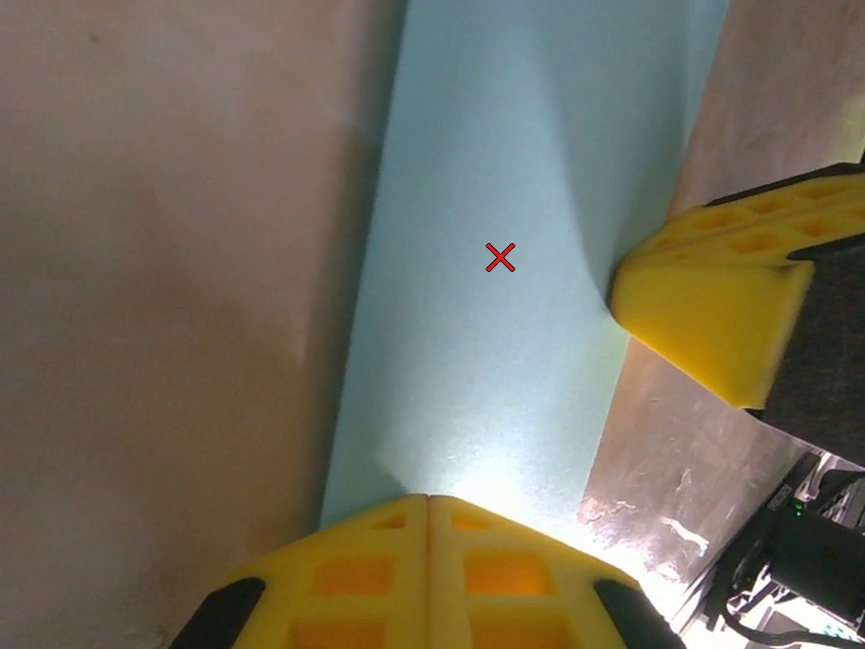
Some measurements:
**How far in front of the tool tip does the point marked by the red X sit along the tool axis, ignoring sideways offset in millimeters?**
About 26 millimeters.

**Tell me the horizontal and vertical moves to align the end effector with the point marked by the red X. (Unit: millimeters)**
Right 13 millimeters and up 40 millimeters.

